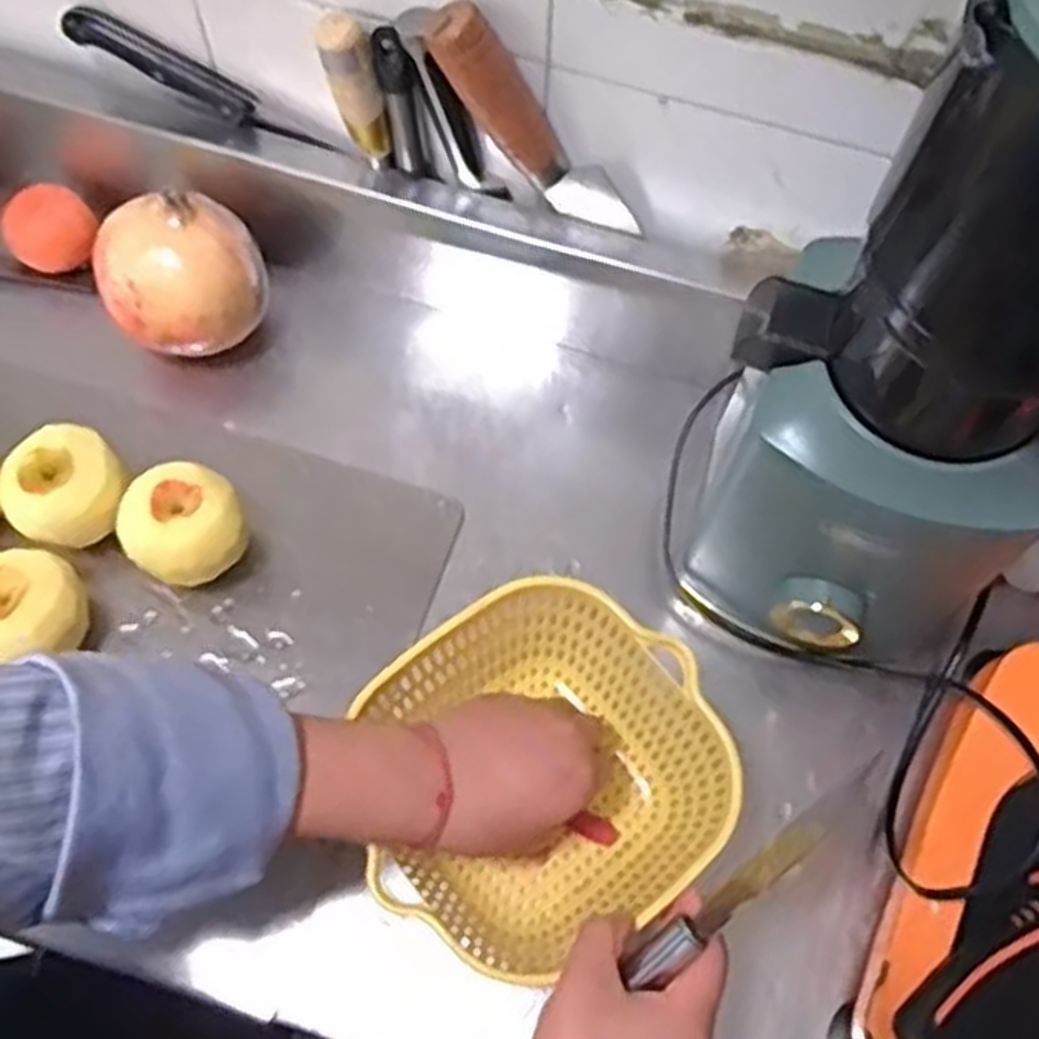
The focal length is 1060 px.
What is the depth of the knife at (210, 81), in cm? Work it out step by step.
Edges: (62, 14), (347, 155)
Physical size across the view ≈ 18.4 cm
Apparent size = √((347 − 62)² + (155 − 14)²) = 318 px
Depth = focal length × physical size / apparent size = 1060 × 18.4 / 318 = 61.3 cm
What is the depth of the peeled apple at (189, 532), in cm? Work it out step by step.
Edges: (114, 528), (249, 528)
Physical size across the view ≈ 7.5 cm
Apparent size = 249 − 114 = 135 px
Depth = focal length × physical size / apparent size = 1060 × 7.5 / 135 = 58.9 cm
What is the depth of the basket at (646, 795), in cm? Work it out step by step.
Edges: (366, 886), (697, 664)
Physical size across the view ≈ 20.3 cm
Apparent size = √((697 − 366)² + (886 − 664)²) = 399 px
Depth = focal length × physical size / apparent size = 1060 × 20.3 / 399 = 53.9 cm
